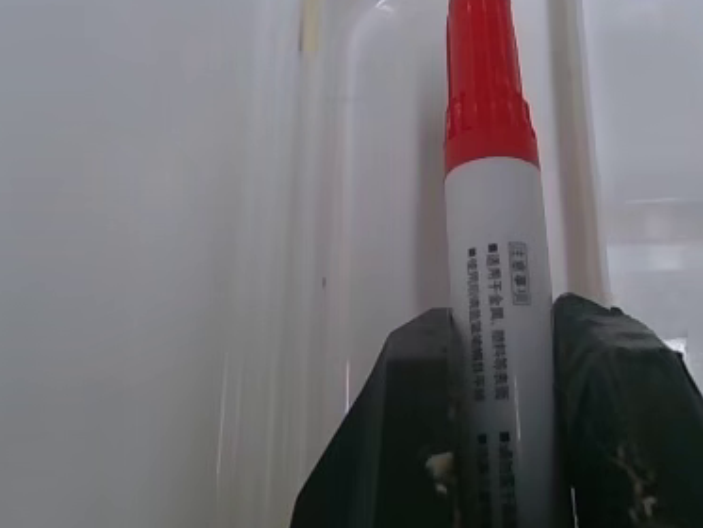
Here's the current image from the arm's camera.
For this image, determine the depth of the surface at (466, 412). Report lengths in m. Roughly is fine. roughly 0.08 m
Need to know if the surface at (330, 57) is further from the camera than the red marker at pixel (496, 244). yes
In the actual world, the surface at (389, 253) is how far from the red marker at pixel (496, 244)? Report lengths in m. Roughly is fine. roughly 0.05 m
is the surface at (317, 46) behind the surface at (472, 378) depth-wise yes
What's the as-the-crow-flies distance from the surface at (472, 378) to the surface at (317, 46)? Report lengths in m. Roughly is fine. roughly 0.09 m
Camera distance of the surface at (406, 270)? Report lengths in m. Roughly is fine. roughly 0.14 m
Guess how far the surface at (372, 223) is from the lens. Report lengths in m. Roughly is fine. roughly 0.14 m
